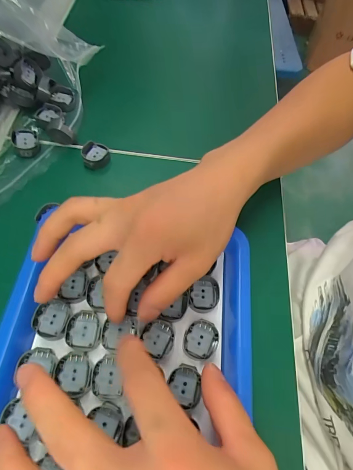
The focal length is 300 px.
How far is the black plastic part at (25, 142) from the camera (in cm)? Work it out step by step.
Edge pixels: (12, 143), (40, 143)
Actual size ≈ 2.9 cm
Size in the image = 40 - 12 = 28 px
Distance = focal length * actual size / size in the image = 300 * 2.9 / 28 = 31.1 cm
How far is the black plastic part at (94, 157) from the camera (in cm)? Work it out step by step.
Edge pixels: (81, 155), (110, 155)
Actual size ≈ 3.0 cm
Size in the image = 110 - 81 = 29 px
Distance = focal length * actual size / size in the image = 300 * 3.0 / 29 = 31.0 cm
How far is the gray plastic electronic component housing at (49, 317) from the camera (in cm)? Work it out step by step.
Edge pixels: (53, 300), (52, 339)
Actual size ≈ 3.0 cm
Size in the image = sqrt((53 - 52)^2 + (339 - 300)^2) = 39 px
Distance = focal length * actual size / size in the image = 300 * 3.0 / 39 = 23.1 cm
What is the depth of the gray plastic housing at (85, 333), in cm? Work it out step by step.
Edge pixels: (83, 310), (83, 351)
Actual size ≈ 3.0 cm
Size in the image = 351 - 310 = 41 px
Distance = focal length * actual size / size in the image = 300 * 3.0 / 41 = 22.0 cm
